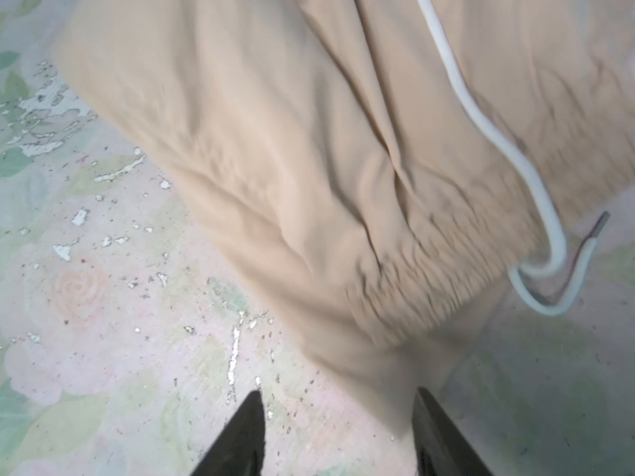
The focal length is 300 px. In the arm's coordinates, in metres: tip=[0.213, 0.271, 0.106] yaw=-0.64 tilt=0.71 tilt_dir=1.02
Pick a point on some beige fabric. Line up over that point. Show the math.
Beige fabric: pixel (266, 70)
Where the gripper would land: (339, 354)
Gap right in the image ≈ -0.035 m
Gap up in the image ≈ 0.142 m
Image right, in the arm's axes = (cos(yaw), sin(yaw)) = (cos(-0.64), sin(-0.64)) = (0.802, -0.597)
Image up, in the arm's axes = (-sin(yaw), cos(yaw)) = (0.597, 0.802)
Move = gap right × image right + gap up × image up = -0.035 × (0.802, -0.597) + 0.142 × (0.597, 0.802) = (0.057, 0.135) m
Goal = tip + move = (0.213, 0.271) + (0.057, 0.135) = (0.270, 0.406) m
Distance to move = √(0.057² + 0.135²) = 0.147 m
Lined up before moving (within 0.02 m)? 0.147 ≥ 0.02, so no
